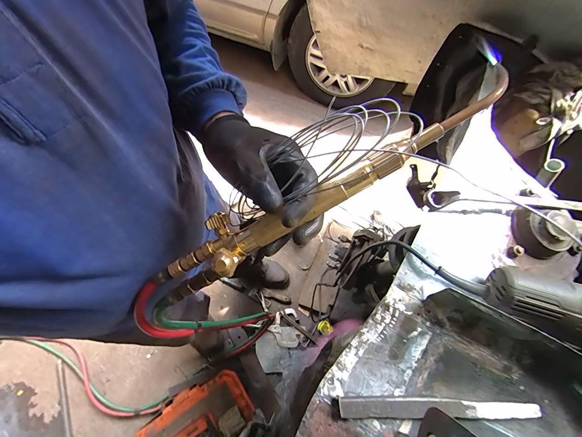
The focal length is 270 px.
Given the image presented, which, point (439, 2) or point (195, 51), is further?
point (439, 2)

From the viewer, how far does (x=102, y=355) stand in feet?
3.929

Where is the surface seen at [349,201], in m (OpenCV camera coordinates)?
(0.350, -0.104, 1.632)

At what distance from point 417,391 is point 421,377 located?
0.060 ft

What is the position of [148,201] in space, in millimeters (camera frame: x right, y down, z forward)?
(-140, -17, 267)

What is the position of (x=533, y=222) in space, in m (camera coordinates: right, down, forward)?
(0.330, 0.005, 0.371)

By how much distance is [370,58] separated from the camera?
34.94 inches

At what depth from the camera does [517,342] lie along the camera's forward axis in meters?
0.339

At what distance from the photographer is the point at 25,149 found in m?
0.183

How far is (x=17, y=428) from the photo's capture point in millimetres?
1083

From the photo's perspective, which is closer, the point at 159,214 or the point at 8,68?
the point at 8,68

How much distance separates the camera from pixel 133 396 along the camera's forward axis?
44.53 inches

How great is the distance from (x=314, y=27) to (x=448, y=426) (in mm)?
986

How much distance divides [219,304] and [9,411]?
91.1cm

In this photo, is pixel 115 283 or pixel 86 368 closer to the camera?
pixel 115 283

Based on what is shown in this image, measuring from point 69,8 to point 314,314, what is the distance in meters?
1.273

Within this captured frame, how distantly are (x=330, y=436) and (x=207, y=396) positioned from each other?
2.639 ft

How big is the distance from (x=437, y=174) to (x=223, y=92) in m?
0.885

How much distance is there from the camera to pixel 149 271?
0.308 meters

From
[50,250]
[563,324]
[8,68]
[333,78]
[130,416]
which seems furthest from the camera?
[333,78]

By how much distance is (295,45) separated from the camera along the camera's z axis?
1.666 m

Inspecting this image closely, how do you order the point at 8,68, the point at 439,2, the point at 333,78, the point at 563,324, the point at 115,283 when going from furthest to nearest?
1. the point at 333,78
2. the point at 439,2
3. the point at 563,324
4. the point at 115,283
5. the point at 8,68

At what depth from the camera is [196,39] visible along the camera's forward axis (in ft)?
1.073
